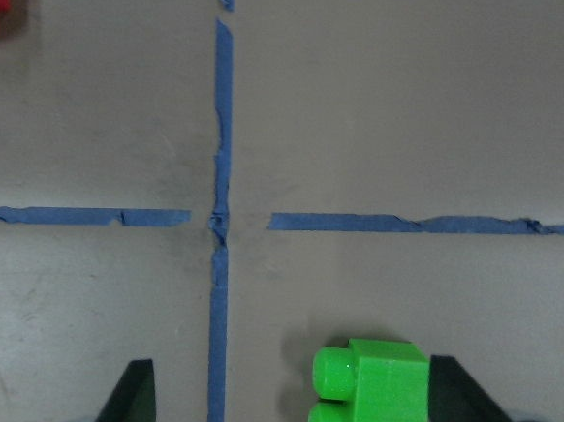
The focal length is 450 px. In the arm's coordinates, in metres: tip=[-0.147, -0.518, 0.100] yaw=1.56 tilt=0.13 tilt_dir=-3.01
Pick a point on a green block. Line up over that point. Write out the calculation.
Green block: pixel (375, 379)
Spot straight below the gripper: (280, 308)
Error right in the image ≈ 0.046 m
Error up in the image ≈ -0.031 m
Image right, in the arm's axes = (cos(yaw), sin(yaw)) = (cos(1.56), sin(1.56)) = (0.011, 1.000)
Image up, in the arm's axes = (-sin(yaw), cos(yaw)) = (-1.000, 0.011)
Move = error right × image right + error up × image up = 0.046 × (0.011, 1.000) + (-0.031) × (-1.000, 0.011) = (0.032, 0.046) m
Target = tip + move = (-0.147, -0.518) + (0.032, 0.046) = (-0.115, -0.472) m
Distance to move = √(0.032² + 0.046²) = 0.056 m
Lined up already (within 0.02 m)? 0.056 ≥ 0.02, so no
